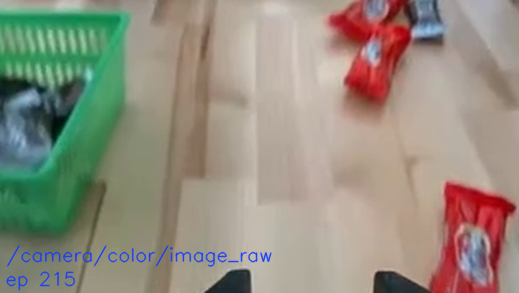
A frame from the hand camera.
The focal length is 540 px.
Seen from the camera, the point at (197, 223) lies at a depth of 286mm.
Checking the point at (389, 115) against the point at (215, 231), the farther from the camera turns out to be the point at (389, 115).
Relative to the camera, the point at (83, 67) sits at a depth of 365mm.
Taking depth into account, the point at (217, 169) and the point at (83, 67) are 123mm apart.
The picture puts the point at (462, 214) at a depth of 270mm.
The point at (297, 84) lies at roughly 383mm from the camera.
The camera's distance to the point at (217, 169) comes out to 318mm.
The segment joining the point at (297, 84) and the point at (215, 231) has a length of 142mm.
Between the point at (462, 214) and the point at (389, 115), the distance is 104mm.
